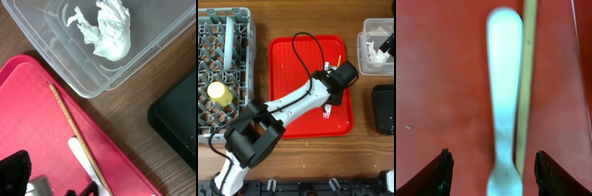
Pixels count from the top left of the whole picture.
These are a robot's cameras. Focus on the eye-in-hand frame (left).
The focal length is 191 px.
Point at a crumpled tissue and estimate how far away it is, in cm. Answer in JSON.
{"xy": [105, 29], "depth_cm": 28.2}
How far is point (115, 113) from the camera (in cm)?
33.6
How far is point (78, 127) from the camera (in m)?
0.35
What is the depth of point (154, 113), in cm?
32.0
